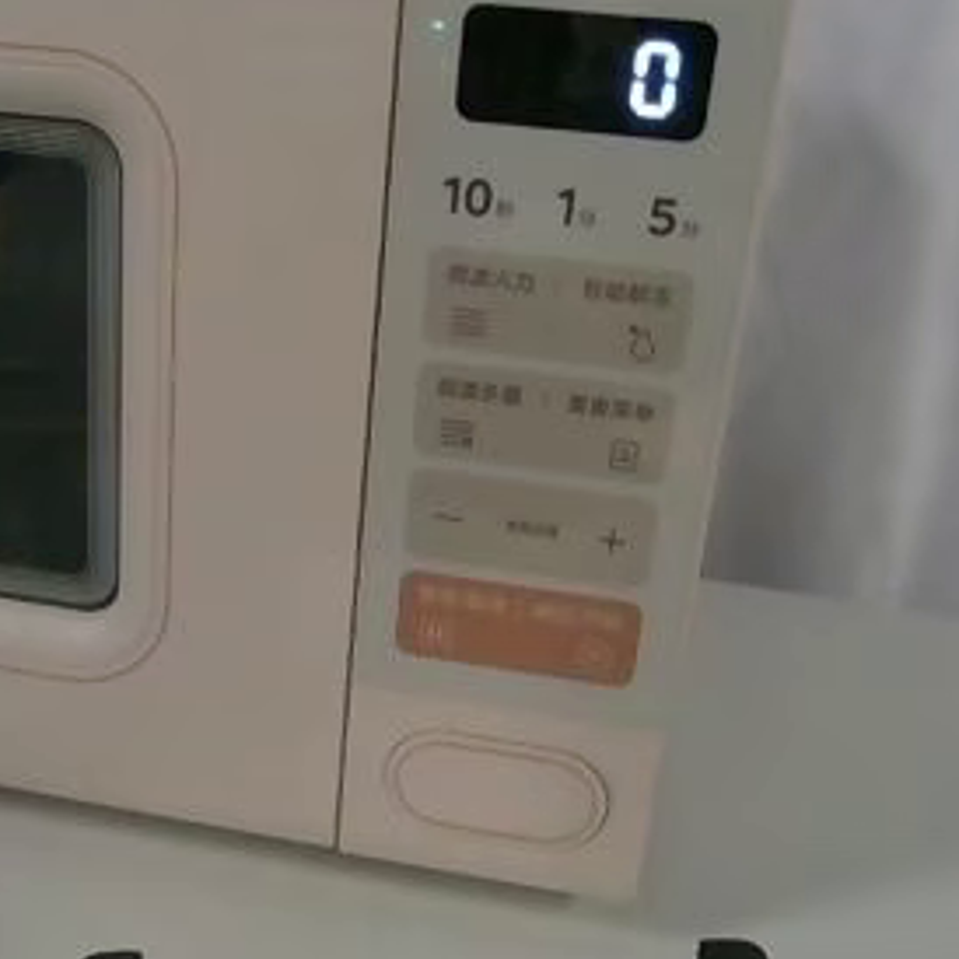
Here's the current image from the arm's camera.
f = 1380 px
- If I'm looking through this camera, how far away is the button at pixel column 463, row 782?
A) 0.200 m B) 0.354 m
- B) 0.354 m
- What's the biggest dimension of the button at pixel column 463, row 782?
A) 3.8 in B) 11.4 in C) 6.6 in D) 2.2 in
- D) 2.2 in
